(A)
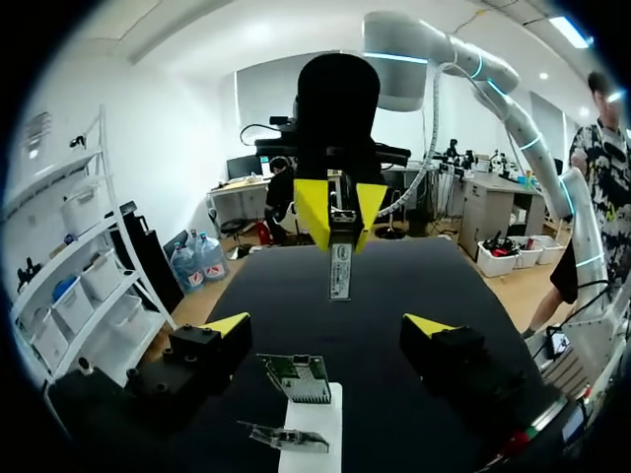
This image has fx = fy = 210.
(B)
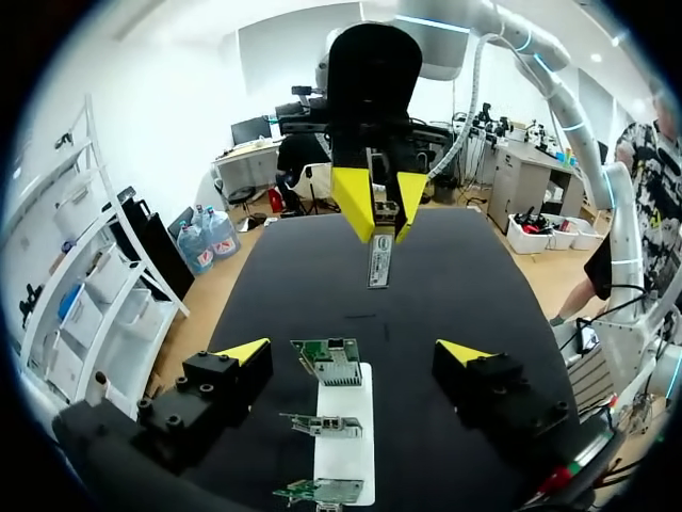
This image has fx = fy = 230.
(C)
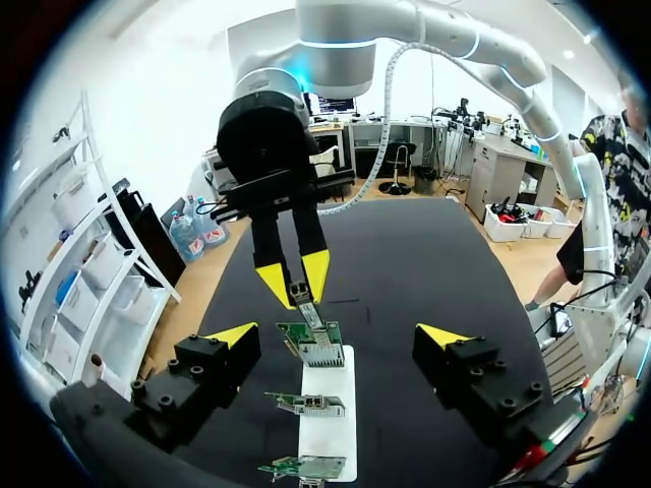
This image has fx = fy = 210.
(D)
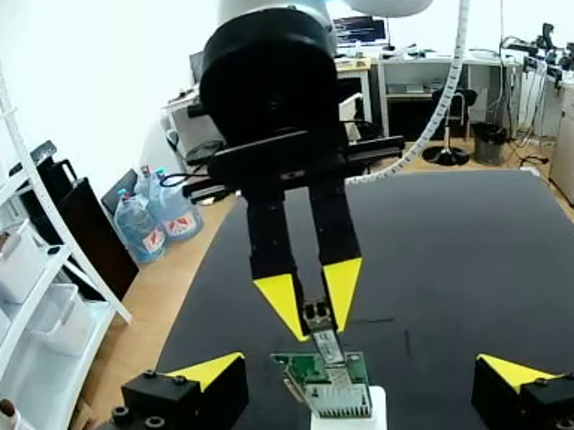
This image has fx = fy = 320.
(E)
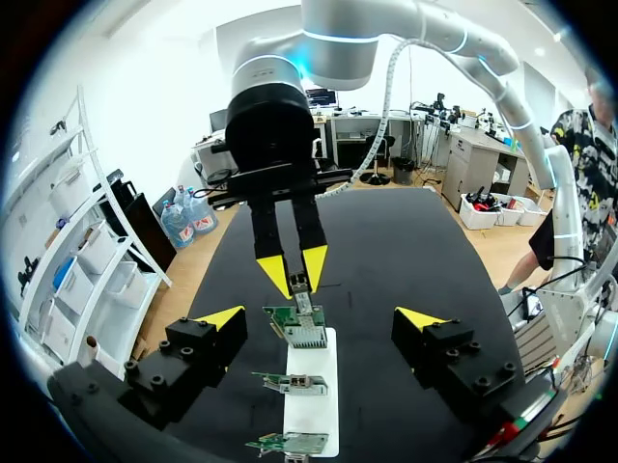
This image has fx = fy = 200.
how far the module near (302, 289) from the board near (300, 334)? The Euclidean distance from the module near (302, 289) to the board near (300, 334) measures 0.10 m.
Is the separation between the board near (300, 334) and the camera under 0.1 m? no
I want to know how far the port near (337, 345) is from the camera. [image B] The port near (337, 345) is at a depth of 0.20 m.
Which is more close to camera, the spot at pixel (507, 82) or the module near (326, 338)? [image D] The spot at pixel (507, 82) and the module near (326, 338) differ in depth, and the closer of them is the module near (326, 338).
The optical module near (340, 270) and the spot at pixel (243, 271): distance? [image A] The distance from the optical module near (340, 270) to the spot at pixel (243, 271) is 0.54 m.
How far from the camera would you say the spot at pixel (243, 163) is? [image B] By my estimate, the spot at pixel (243, 163) is 2.80 m from the camera.
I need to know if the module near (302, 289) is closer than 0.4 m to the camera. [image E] yes
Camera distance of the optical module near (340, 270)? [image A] By my estimate, the optical module near (340, 270) is 0.12 m from the camera.
